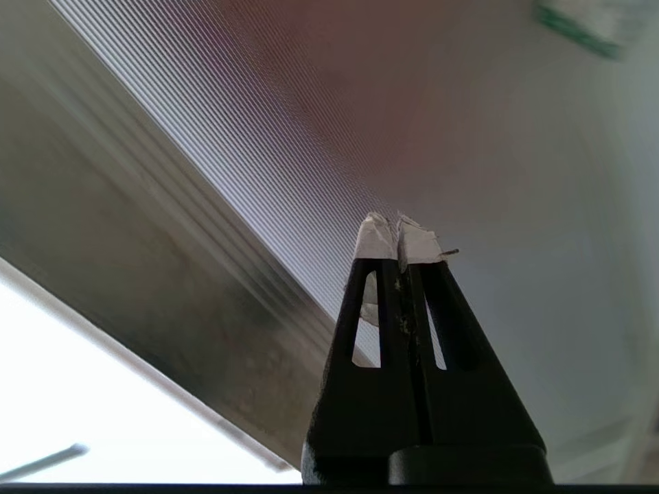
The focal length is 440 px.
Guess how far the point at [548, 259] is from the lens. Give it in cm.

62.7cm.

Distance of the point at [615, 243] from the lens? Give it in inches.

24.1in.

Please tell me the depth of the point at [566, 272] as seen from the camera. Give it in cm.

64.1cm.

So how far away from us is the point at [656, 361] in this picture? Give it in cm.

77.2cm.

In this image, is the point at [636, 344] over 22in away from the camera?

Yes.

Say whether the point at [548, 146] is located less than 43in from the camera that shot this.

Yes.

